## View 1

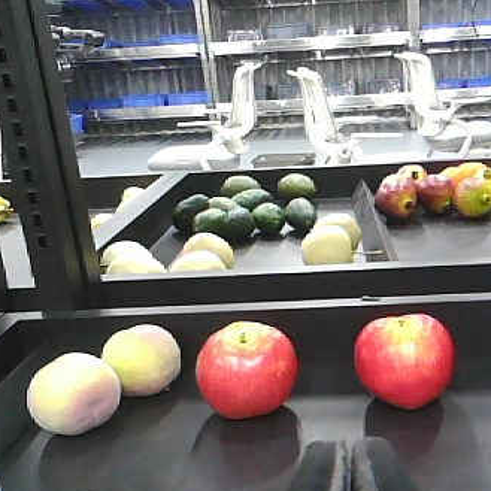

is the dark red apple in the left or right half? Right.
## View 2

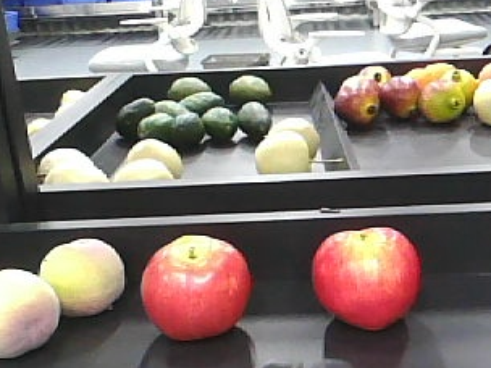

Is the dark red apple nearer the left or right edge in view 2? Right.
